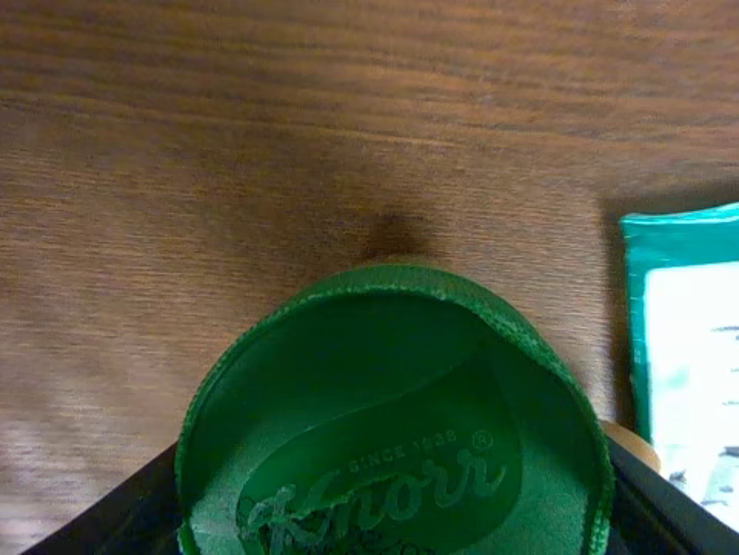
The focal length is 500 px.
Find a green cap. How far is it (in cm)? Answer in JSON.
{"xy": [391, 433], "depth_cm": 7.4}
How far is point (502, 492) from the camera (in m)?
0.074
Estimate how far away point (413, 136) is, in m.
0.171
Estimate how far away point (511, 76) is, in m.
0.169
